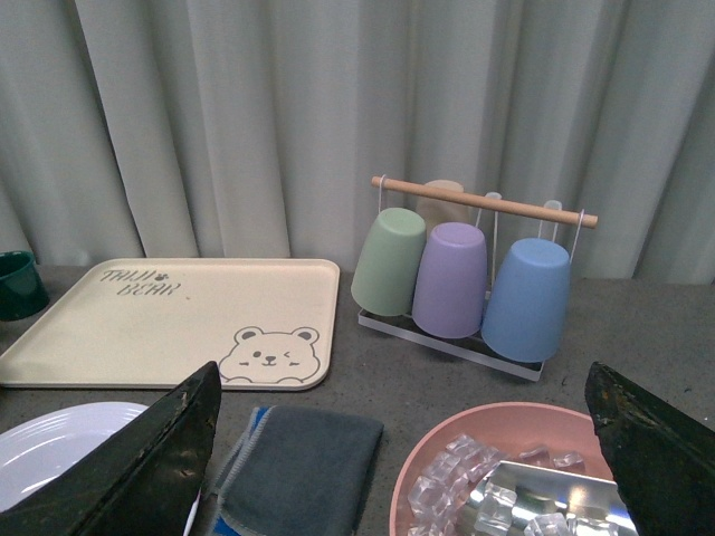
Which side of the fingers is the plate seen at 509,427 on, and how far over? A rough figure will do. Right by 105 mm
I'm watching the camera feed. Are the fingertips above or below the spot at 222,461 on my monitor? Above
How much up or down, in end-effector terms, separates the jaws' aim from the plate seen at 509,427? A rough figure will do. Down by 195 mm
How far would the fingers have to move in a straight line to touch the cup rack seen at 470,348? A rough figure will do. Around 427 mm
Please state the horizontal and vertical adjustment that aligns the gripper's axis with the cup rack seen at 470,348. Right by 119 mm, down by 257 mm
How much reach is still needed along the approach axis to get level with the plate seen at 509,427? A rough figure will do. Around 153 mm
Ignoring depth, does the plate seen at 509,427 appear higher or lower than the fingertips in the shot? Lower
